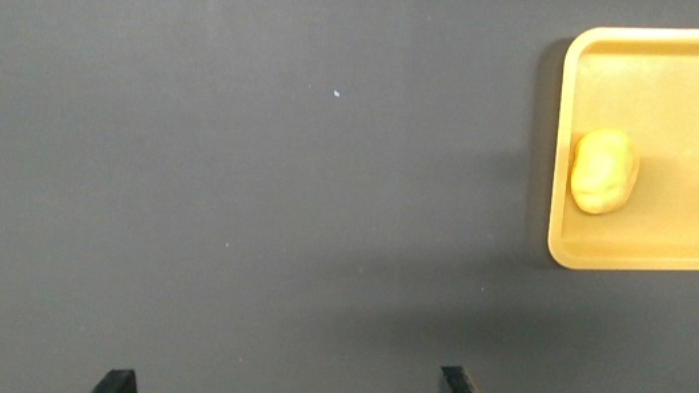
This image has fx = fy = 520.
[request] For the orange-yellow tray at (x=669, y=87) to come early in a sideways sweep across the picture, which side should the sweep start on, right or left?
[reply] right
[request] Moving the yellow potato the greatest distance sideways to touch a side border, which border, left or right, would it touch?
[reply] left
[request] Want the yellow potato farther from the image centre? Push it from which side, right or left?
[reply] left
